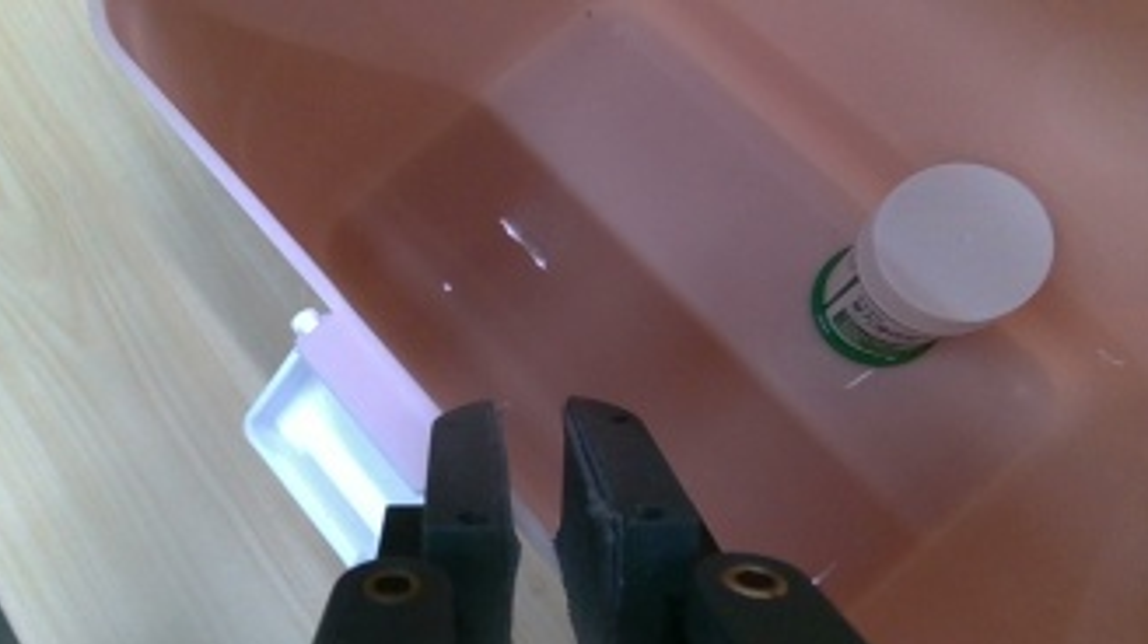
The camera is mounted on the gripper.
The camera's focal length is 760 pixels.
Input: Give me the width of the small bottle, please. Round it. Reply in plain English.
Output: Probably around 4 centimeters.
